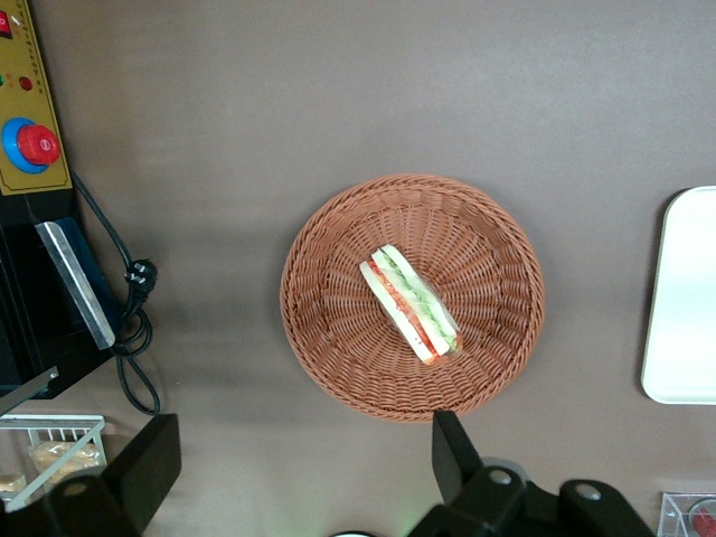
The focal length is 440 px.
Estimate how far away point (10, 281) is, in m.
0.436
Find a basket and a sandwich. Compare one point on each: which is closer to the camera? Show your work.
Basket: pixel (453, 234), depth ≈ 50.2 cm
Sandwich: pixel (411, 302), depth ≈ 45.1 cm
Depths: 45.1 < 50.2
Answer: sandwich
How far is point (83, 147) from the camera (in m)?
0.532
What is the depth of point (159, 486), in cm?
13.0
